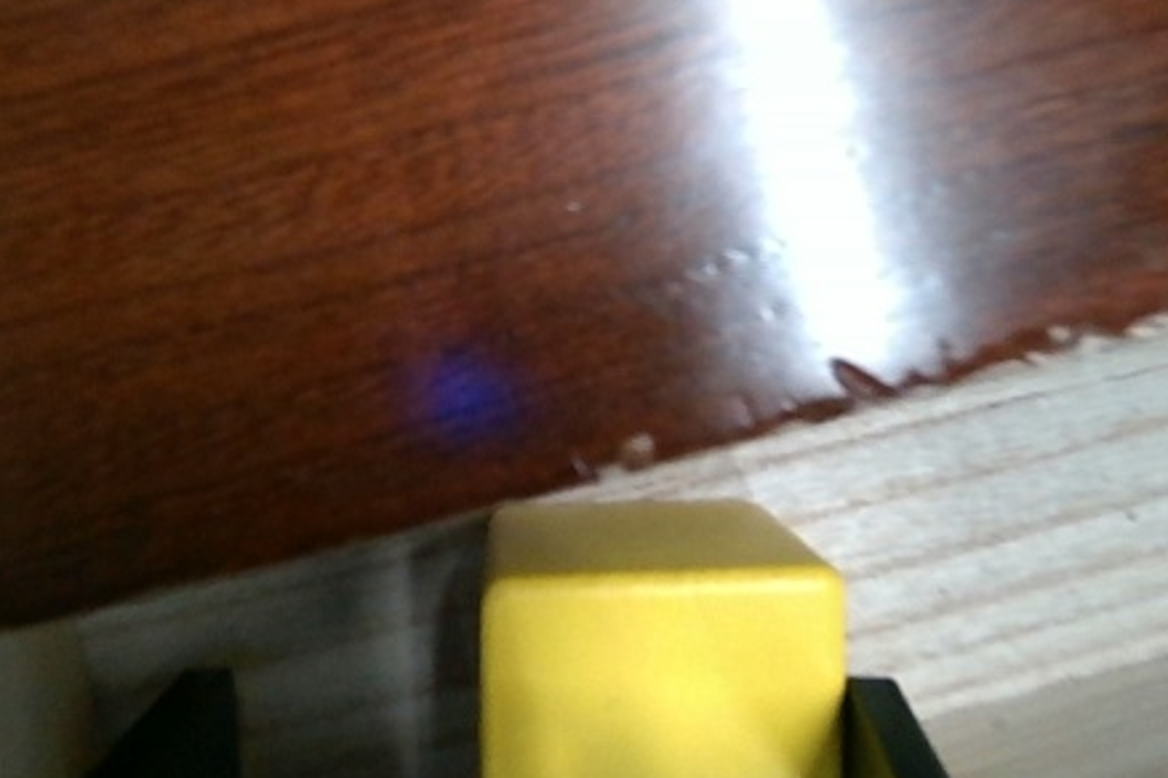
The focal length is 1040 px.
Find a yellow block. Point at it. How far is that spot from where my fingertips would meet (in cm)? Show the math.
Where the fingertips would meet: at (549, 702), depth ≈ 16.4 cm
Yellow block: at (660, 640), depth ≈ 13.7 cm
Ahead = object depth - fingertip depth = 13.7 - 16.4 = -2.7 cm
Right of the fingertips ≈ 1.6 cm
Down from the fingertips ≈ -1.8 cm
Straight-line distance = √(ahead² + right² + down²) = √((-2.7)² + 1.6² + (-1.8)²) = 3.6 cm
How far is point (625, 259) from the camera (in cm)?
10.0
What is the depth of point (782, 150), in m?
0.10
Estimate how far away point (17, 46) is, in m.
0.10
